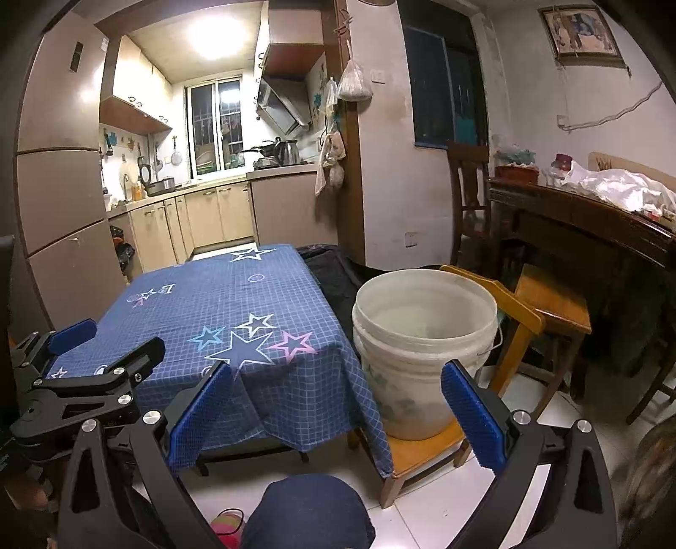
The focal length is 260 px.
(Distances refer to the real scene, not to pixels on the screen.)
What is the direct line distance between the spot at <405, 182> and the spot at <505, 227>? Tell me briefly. About 0.76 m, straight-line.
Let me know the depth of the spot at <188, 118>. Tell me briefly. 2.51 m or so.
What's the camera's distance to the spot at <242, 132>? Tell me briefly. About 2.87 m from the camera.
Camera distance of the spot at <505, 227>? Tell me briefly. Somewhere near 1.45 m.
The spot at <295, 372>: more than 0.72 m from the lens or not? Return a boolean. false
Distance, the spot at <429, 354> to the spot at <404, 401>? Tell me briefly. Roughly 0.11 m in a straight line.
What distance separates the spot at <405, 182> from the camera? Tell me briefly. Somewhere near 1.39 m.
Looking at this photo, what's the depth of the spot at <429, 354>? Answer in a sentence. It's 0.33 m away.
